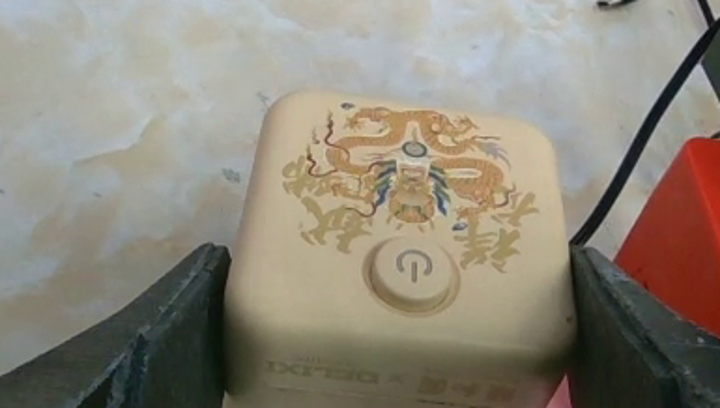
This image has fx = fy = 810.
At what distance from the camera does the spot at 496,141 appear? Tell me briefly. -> It's 147 mm away.
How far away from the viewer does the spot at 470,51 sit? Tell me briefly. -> About 282 mm.
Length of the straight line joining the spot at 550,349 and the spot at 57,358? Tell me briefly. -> 69 mm or so.
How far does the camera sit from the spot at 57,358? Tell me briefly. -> Around 98 mm.
